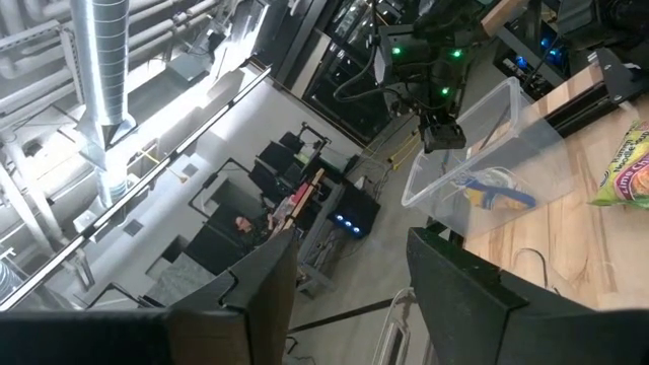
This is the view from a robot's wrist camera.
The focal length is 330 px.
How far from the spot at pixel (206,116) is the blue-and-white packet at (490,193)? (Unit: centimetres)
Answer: 462.1 cm
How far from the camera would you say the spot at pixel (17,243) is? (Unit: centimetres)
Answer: 333.0 cm
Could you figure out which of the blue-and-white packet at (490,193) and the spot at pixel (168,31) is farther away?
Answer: the spot at pixel (168,31)
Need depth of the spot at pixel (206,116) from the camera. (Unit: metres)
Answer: 4.606 m
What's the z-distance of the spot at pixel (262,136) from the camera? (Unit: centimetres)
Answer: 489.0 cm
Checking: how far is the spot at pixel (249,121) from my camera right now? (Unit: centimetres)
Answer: 489.4 cm
